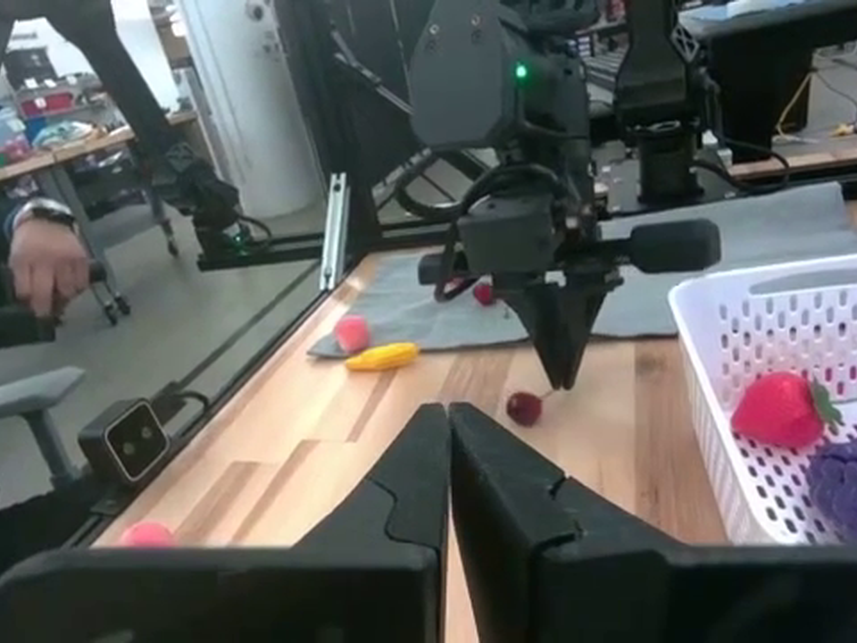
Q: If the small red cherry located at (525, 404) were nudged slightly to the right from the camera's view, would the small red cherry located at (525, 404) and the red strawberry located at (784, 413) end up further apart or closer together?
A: Closer together.
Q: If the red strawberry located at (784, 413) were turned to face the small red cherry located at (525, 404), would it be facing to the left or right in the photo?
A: Left.
